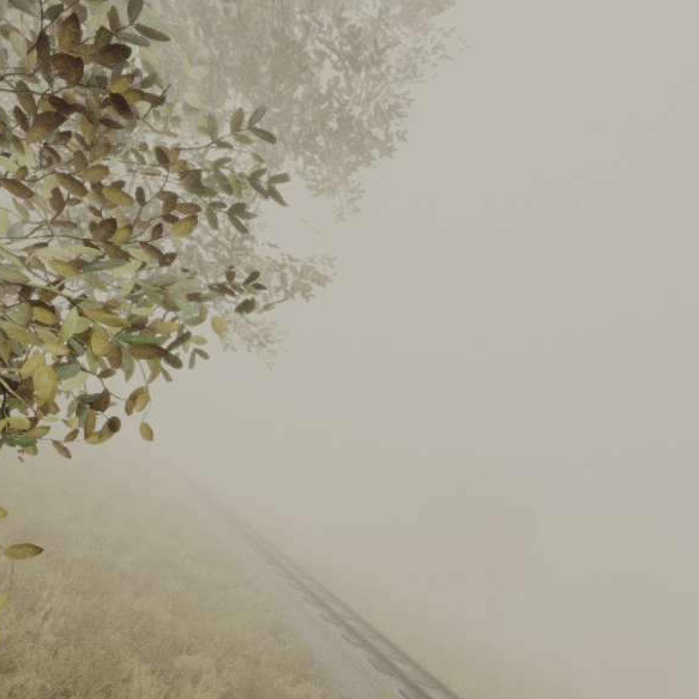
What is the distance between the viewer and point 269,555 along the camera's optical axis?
1565 cm

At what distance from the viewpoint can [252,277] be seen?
2.84 metres

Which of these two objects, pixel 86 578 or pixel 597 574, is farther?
pixel 597 574

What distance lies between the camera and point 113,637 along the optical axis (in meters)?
4.38

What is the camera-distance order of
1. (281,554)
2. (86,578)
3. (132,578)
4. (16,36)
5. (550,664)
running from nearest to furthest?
(16,36)
(86,578)
(132,578)
(281,554)
(550,664)

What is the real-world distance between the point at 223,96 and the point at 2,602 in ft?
23.5

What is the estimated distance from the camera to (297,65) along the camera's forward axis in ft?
18.5

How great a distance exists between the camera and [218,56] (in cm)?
620

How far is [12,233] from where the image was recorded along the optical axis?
86.5 inches

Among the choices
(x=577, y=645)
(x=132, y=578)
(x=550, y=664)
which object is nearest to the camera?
(x=132, y=578)

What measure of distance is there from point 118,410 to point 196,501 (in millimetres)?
32171

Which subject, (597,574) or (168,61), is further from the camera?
(597,574)

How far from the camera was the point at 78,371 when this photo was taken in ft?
6.85

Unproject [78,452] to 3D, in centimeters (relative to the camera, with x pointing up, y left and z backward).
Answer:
(-545, 1422, -2001)

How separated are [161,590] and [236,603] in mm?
2735

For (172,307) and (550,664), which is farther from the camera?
(550,664)

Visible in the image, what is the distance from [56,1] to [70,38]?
5725 millimetres

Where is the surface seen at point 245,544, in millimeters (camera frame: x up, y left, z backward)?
(-8514, 4537, -16388)
